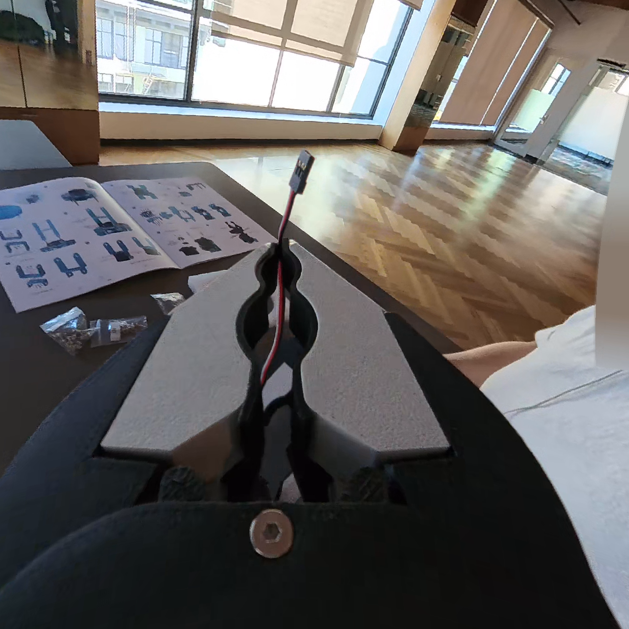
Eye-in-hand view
Q1. How distant is the spot at pixel (290,120) from the open booklet @ (111,238)? Reply in plain English.
A1. The vector from the open booklet @ (111,238) to the spot at pixel (290,120) has a length of 4.70m.

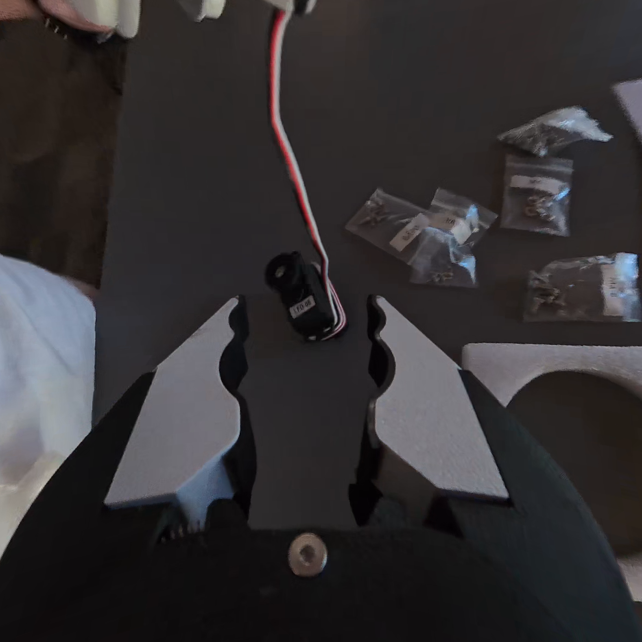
Q2. How distant is the spot at pixel (433,92) from the small black servo @ (302,300)? Reply in plain English.
A2. The vector from the small black servo @ (302,300) to the spot at pixel (433,92) has a length of 0.21m.

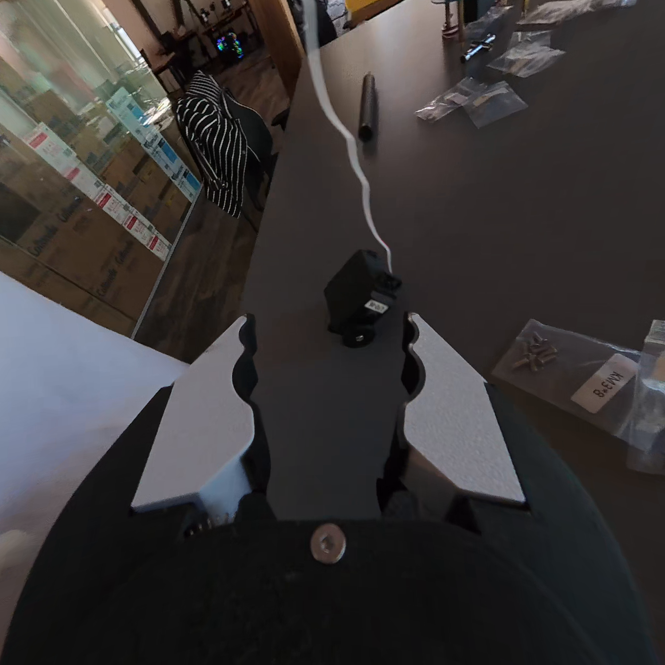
Q3. How distant is the spot at pixel (482,107) from the dark table @ (513,216)? Reply in plain English.
A3. The vector from the dark table @ (513,216) to the spot at pixel (482,107) has a length of 0.16m.

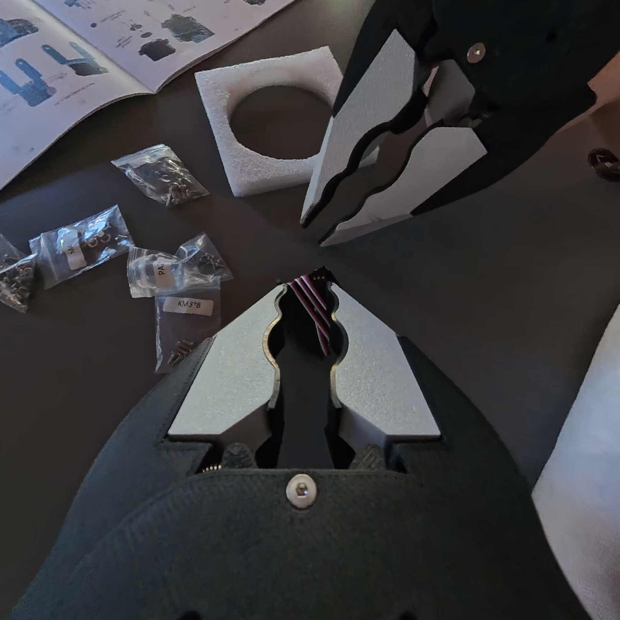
Q4. How distant is the dark table @ (470,302) from the spot at pixel (529,257)? Reply in plain English.
A4. The vector from the spot at pixel (529,257) to the dark table @ (470,302) has a length of 0.06m.

